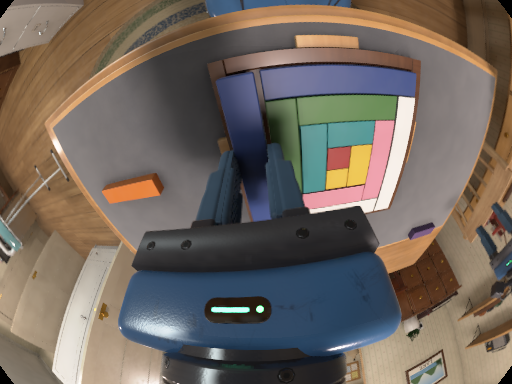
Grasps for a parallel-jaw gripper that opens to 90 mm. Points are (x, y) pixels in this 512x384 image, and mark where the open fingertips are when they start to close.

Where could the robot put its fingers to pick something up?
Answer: [[123, 173], [139, 200]]

